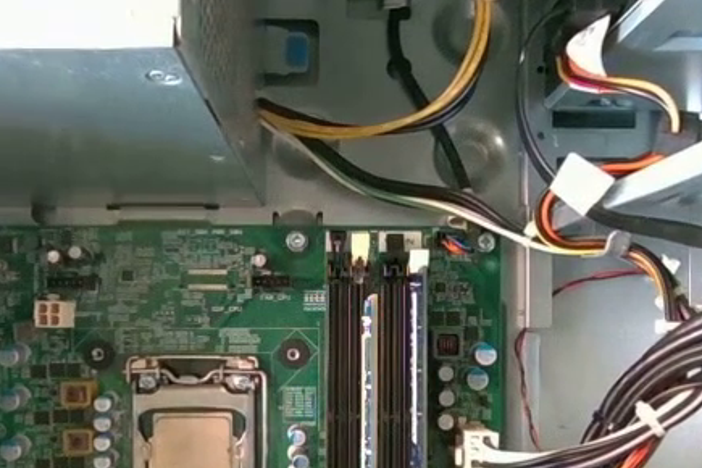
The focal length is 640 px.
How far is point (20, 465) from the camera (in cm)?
24.6
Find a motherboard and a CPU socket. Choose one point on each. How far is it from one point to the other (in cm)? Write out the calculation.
Motherboard: at (150, 417), depth ≈ 24.2 cm
CPU socket: at (197, 407), depth ≈ 24.2 cm
Offset across the image ≈ 1.8 cm
Depth offset = 24.2 − 24.2 = 0.0 cm
Distance = √(offset across the image² + depth offset²) = √(1.8² + 0.0²) = 1.8 cm
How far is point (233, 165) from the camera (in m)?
0.187
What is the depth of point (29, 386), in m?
0.246
